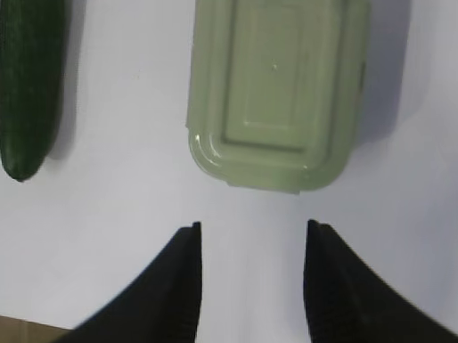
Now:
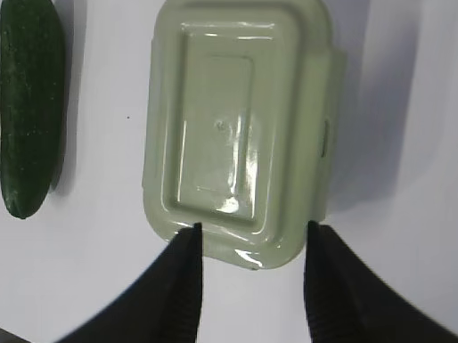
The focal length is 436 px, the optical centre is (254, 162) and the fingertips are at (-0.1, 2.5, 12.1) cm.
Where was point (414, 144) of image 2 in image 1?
[412, 85]
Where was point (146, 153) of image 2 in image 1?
[193, 97]
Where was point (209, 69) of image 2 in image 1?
[260, 18]
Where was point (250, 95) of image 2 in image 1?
[300, 41]
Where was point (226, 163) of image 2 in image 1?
[277, 101]
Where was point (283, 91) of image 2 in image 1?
[330, 36]
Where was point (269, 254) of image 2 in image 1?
[316, 176]
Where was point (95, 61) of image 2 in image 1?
[99, 19]
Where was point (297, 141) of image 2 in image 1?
[341, 79]
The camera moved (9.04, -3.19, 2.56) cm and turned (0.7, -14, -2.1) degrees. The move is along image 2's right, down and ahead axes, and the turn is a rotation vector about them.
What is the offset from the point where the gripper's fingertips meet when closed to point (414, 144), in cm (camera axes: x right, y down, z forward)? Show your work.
In image 1: (412, 85)
Lens distortion: small
Corrected for the turn = (412, 85) rotated by (-0.7, 14, 2.1) degrees = (550, 89)
Parallax in x = 550 - 414 = 136 px
Pixels from centre = 550 - 254 = 296 px
Depth = (focal length * move right - pixels from centre * move ahead) / parallax = (436 * 9.04 - 296 * 2.56) / 136 = (3941.44 - 757.76) / 136 = 3183.68 / 136 = 23.4 cm
Right of the camera = (x - centre x) * depth / focal length = (414 - 254) * 23.4 / 436 = 8.6 cm
Down from the camera = (y - centre y) * depth / focal length = (144 - 162) * 23.4 / 436 = -1.0 cm
From the fingertips = (right, down, depth) - fingertips = (8.6, -1.0, 23.4) - (-0.1, 2.5, 12.1) = (8.7, -3.5, 11.3) cm
Is that point where the fingertips would close? no
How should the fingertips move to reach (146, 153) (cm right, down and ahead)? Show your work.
In image 1: (193, 97)
Lens distortion: small
Corrected for the turn = (193, 97) rotated by (-0.7, 14, 2.1) degrees = (302, 102)
Parallax in x = 302 - 146 = 156 px
Pixels from centre = 302 - 254 = 48 px
Depth = (focal length * move right - pixels from centre * move ahead) / parallax = (436 * 9.04 - 48 * 2.56) / 156 = (3941.44 - 122.88) / 156 = 3818.56 / 156 = 24.5 cm
Right of the camera = (x - centre x) * depth / focal length = (146 - 254) * 24.5 / 436 = -6.1 cm
Down from the camera = (y - centre y) * depth / focal length = (153 - 162) * 24.5 / 436 = -0.5 cm
From the fingertips = (right, down, depth) - fingertips = (-6.1, -0.5, 24.5) - (-0.1, 2.5, 12.1) = (-6.0, -3.0, 12.4) cm
Is that point where the fingertips would close? no
